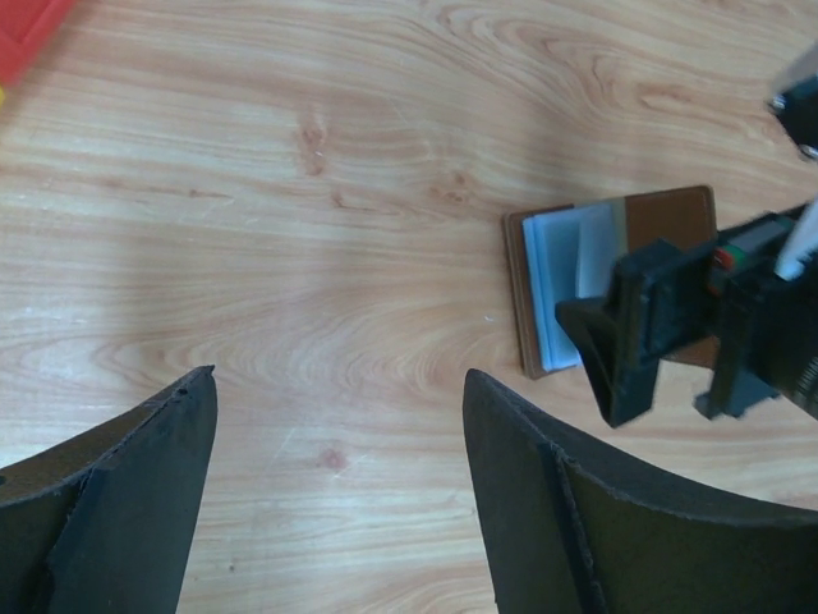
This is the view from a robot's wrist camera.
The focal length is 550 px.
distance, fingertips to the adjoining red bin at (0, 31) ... 18.9 cm.
